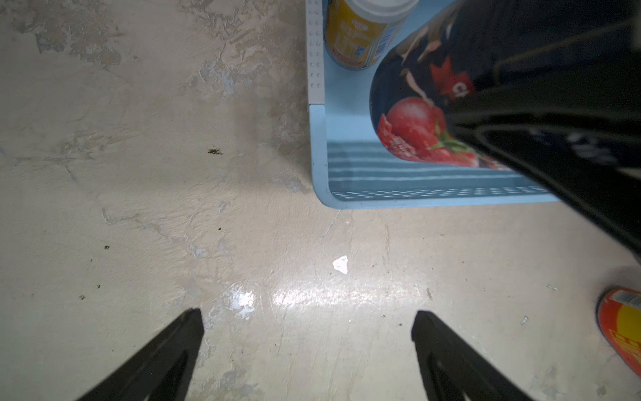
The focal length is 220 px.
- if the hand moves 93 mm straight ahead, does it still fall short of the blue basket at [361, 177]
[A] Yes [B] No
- A
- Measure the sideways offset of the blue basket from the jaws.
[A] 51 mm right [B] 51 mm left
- A
